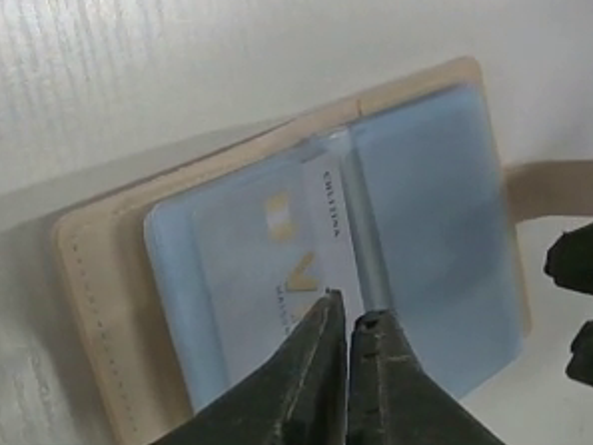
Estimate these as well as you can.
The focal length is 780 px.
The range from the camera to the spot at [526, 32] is 27.5 cm.
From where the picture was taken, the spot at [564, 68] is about 29.2 cm away.
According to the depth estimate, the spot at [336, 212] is 22.0 cm from the camera.
